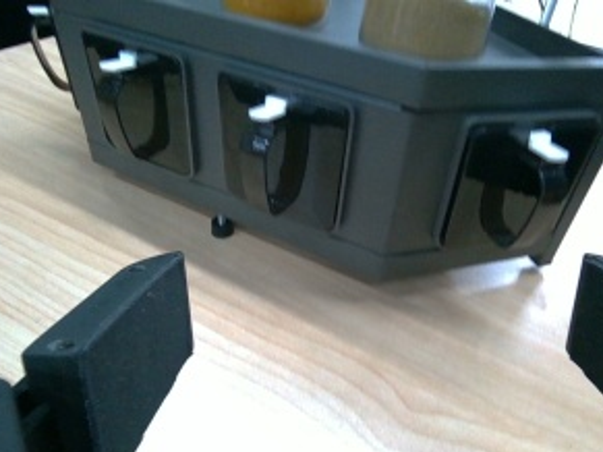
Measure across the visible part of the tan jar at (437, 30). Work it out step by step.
Physical size ≈ 6.2 cm
Edge pixels: (361, 30), (487, 30)
Size in the image = 487 - 361 = 126 px
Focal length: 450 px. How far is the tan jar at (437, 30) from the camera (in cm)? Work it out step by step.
Depth = focal length · physical size / size in the image = 450 · 6.2 / 126 = 22.1 cm
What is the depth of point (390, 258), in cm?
26.8
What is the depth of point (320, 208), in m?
0.265
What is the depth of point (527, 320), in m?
0.293
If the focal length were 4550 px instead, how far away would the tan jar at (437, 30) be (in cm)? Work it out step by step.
Depth = focal length · physical size / size in the image = 4550 · 6.2 / 126 = 223.9 cm
